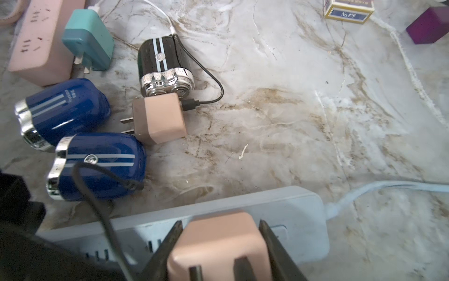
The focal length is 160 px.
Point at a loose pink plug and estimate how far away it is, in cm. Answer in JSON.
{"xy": [160, 119], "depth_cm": 14.8}
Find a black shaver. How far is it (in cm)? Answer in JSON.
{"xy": [162, 60], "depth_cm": 16.2}
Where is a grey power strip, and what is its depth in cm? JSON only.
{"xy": [291, 209], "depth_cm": 10.7}
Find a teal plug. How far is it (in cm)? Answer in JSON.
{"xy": [89, 39], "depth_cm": 16.5}
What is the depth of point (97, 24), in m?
0.176
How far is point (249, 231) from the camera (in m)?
0.065
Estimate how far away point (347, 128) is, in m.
0.179
